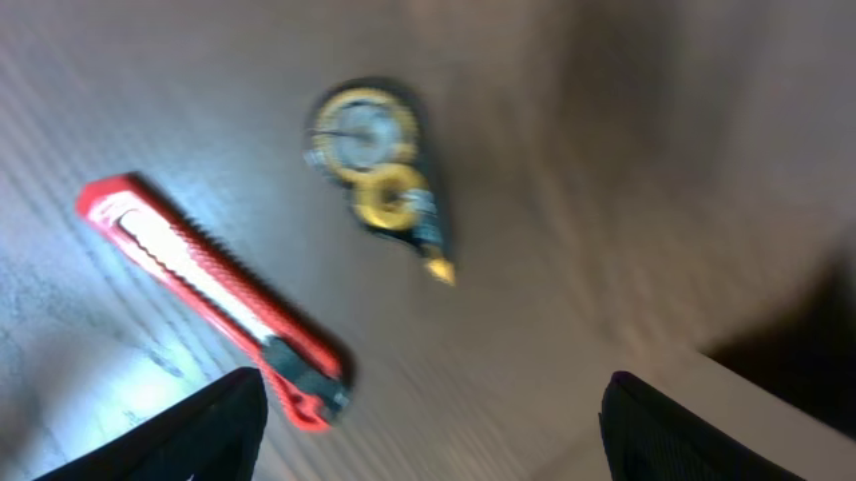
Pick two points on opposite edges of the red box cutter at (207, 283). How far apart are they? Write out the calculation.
Real size ≈ 14.5 cm
Edges: (102, 181), (339, 411)
Apparent size = √((339 - 102)² + (411 - 181)²) = 330 px
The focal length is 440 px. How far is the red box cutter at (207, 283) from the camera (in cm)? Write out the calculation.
Distance = focal length × real size / apparent size = 440 × 14.5 / 330 = 19.3 cm
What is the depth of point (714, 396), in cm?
22.3
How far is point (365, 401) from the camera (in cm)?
22.2
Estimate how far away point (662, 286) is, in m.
0.236
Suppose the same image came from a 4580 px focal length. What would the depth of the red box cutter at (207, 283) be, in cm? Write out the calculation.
Distance = focal length × real size / apparent size = 4580 × 14.5 / 330 = 201.2 cm
